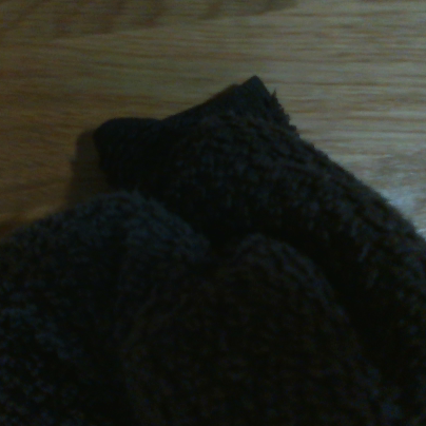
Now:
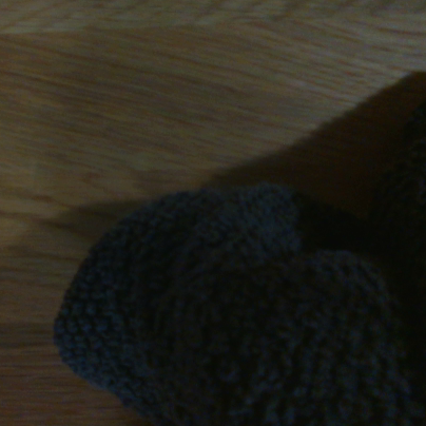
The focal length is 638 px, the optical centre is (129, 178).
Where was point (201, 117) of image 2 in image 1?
out of view
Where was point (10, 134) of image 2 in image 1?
out of view
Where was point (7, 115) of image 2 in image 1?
out of view
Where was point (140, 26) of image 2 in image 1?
out of view
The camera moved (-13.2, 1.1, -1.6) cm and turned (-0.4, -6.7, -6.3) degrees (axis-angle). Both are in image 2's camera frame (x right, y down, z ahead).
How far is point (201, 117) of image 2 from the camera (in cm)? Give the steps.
In image 1: out of view, so can't triangulate
Depth by eye ≈ 21.7 cm
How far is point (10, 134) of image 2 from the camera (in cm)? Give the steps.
In image 1: out of view, so can't triangulate
Depth by eye ≈ 22.1 cm
